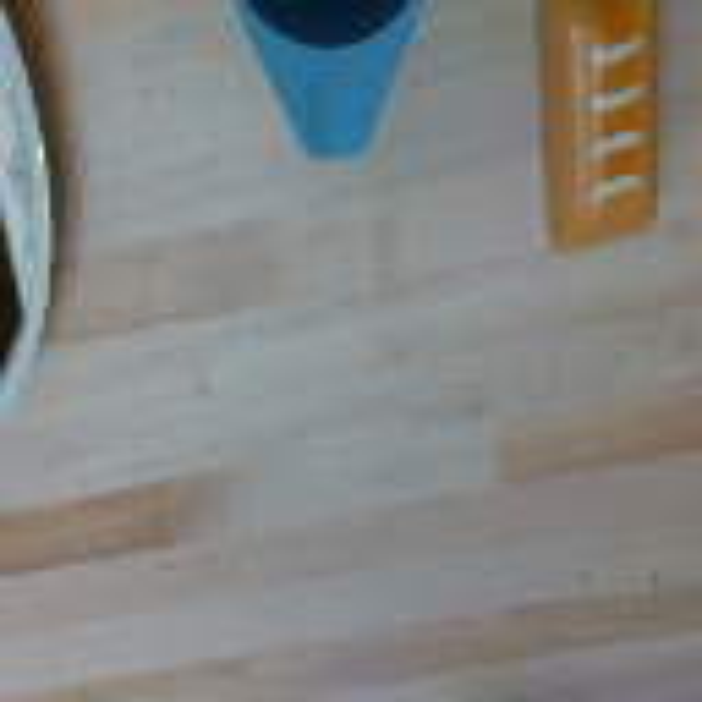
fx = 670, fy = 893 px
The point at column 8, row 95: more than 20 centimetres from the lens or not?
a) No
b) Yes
b) Yes

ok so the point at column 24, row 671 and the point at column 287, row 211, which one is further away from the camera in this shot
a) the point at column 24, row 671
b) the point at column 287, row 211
a) the point at column 24, row 671

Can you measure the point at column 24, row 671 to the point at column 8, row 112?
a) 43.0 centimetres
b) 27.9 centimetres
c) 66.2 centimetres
b) 27.9 centimetres

